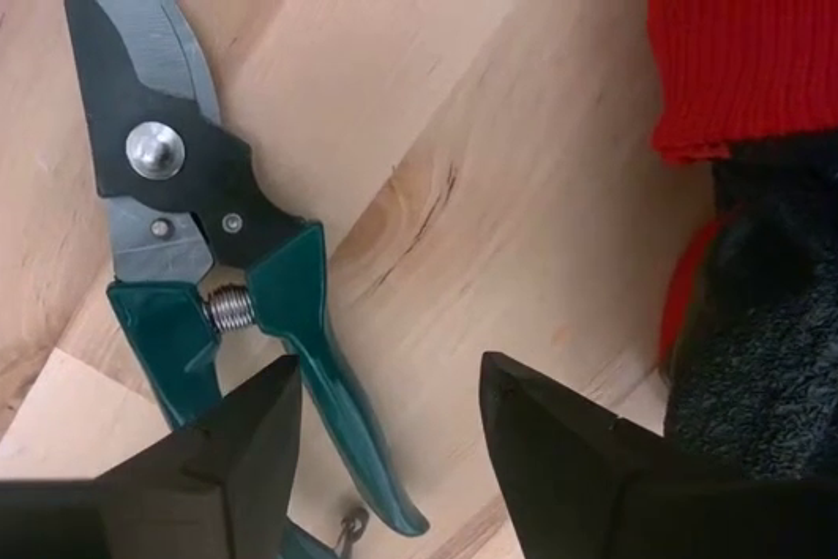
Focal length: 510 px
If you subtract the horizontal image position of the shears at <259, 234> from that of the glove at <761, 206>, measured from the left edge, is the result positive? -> Yes.
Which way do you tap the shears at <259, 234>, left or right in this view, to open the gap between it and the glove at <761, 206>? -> Left.
